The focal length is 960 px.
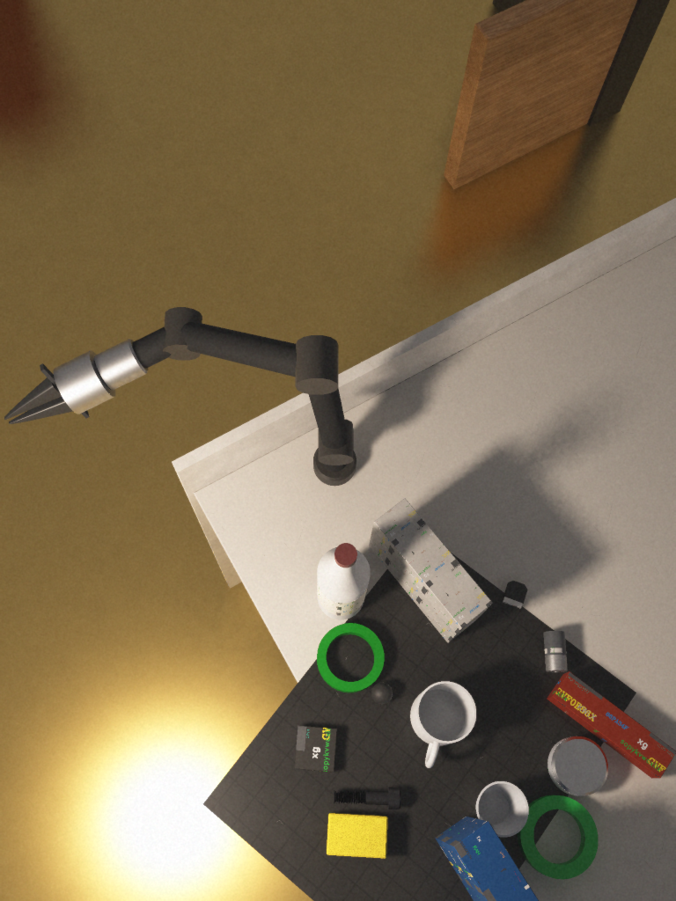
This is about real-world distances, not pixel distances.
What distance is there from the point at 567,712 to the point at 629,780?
0.446 ft

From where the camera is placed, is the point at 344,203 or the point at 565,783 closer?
the point at 565,783

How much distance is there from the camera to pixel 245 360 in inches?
50.49

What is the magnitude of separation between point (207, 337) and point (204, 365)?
1.24 metres

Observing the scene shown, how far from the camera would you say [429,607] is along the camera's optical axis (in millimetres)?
1465

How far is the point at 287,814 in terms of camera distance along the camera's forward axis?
143.0 cm

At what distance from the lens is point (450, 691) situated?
1476mm

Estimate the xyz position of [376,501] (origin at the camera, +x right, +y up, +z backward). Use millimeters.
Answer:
(64, -84, -1593)

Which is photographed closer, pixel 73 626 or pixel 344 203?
pixel 73 626

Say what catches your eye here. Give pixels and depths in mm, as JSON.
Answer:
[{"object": "plug", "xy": [515, 594], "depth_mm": 1534}, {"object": "sponge", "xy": [356, 835], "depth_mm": 1386}]

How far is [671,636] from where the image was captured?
152.9 centimetres

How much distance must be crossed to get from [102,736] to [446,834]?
3.665 ft

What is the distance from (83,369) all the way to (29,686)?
1192 mm

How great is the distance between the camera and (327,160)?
108.96 inches

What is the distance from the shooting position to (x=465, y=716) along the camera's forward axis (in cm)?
147.4

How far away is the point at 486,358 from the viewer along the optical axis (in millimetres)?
1683

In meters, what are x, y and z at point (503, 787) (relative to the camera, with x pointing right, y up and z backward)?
(0.243, -0.497, -1.407)

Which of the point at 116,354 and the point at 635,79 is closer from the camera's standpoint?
the point at 116,354
